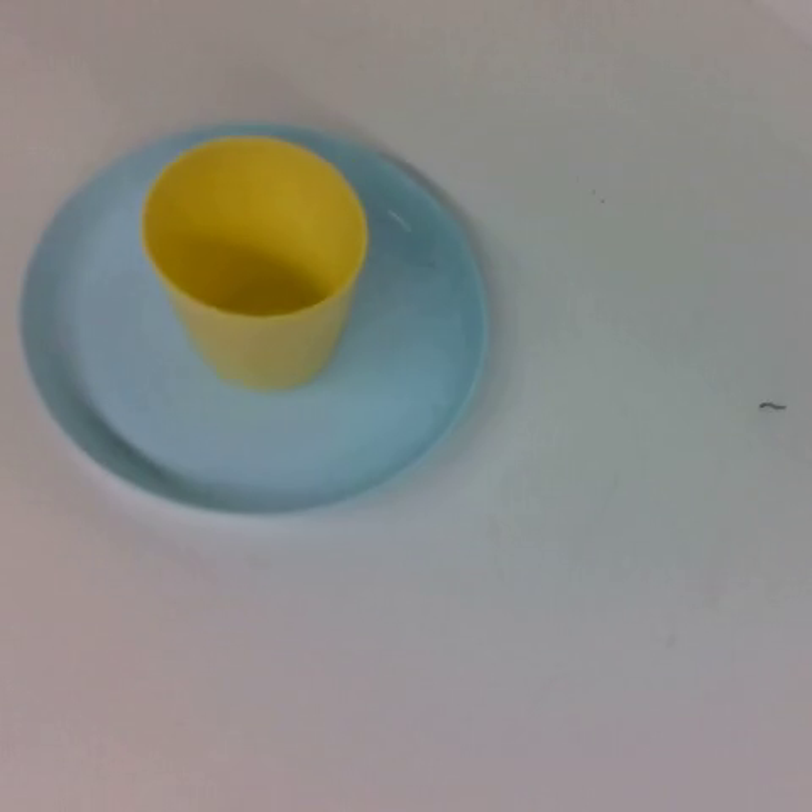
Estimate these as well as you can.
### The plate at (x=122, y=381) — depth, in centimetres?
approximately 44 cm

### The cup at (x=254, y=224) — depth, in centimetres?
approximately 44 cm

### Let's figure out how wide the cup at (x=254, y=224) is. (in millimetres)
approximately 81 mm

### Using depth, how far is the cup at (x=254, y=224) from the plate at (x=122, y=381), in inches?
approximately 3 in

